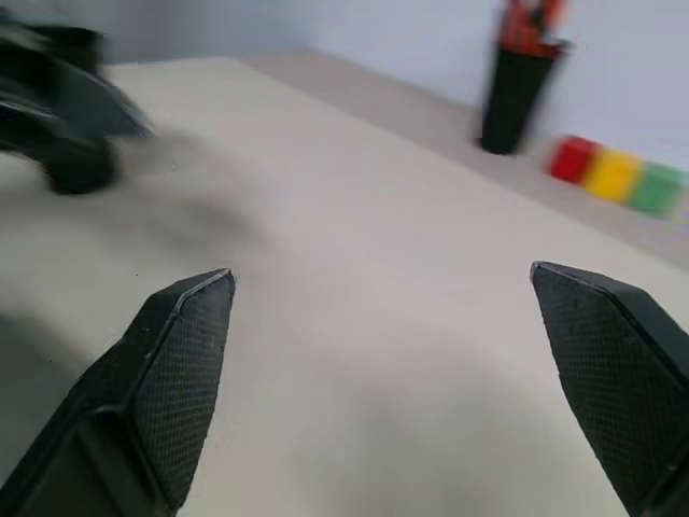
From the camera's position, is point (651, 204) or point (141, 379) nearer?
point (141, 379)

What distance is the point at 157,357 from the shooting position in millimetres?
64

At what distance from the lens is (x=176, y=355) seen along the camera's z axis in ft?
0.225

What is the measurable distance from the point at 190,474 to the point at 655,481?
0.237 feet

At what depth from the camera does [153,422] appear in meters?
0.062

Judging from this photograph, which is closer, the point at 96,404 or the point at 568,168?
the point at 96,404

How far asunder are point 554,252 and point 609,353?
0.324 m

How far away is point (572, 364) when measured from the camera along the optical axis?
0.084 meters

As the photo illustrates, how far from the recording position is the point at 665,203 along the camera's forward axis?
0.443 m

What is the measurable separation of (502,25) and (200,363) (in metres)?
0.526

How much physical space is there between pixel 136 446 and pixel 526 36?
0.538 metres

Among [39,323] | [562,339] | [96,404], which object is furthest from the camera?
[39,323]

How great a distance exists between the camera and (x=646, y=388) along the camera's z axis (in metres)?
0.064

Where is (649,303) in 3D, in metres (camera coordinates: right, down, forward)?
(0.052, 0.008, 0.071)

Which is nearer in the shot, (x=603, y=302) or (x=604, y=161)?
(x=603, y=302)

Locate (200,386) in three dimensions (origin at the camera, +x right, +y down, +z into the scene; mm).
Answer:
(-26, 24, 79)

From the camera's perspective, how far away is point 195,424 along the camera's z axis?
0.246 ft

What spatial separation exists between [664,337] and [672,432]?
0.013 m

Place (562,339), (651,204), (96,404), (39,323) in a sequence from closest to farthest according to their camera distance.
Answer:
(96,404) < (562,339) < (39,323) < (651,204)

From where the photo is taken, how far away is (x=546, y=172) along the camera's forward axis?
517 millimetres

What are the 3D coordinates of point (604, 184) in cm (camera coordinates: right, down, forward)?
(29.4, -8.2, 47.2)

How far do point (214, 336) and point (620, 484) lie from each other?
7.6cm

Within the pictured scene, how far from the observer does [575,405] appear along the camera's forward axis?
0.082 metres
